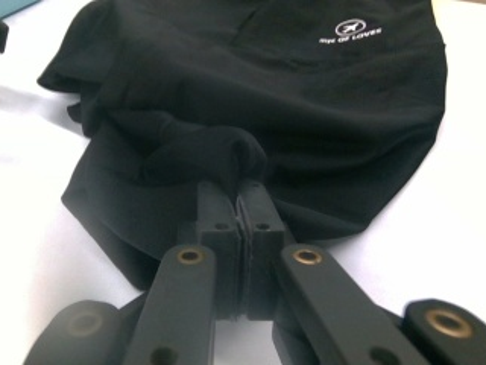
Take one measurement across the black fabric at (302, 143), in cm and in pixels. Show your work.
Physical size ~ 19.8 cm
Opposite edges: (90, 143), (432, 143)
Size in the image = 432 - 90 = 342 px
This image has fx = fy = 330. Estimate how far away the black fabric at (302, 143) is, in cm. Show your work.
Distance from the camera = focal length * physical size / size in the image = 330 * 19.8 / 342 = 19.1 cm
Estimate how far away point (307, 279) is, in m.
0.063
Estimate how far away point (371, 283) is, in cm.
15.1
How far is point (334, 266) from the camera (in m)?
0.067
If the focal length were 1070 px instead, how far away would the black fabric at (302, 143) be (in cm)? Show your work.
Distance from the camera = focal length * physical size / size in the image = 1070 * 19.8 / 342 = 61.9 cm
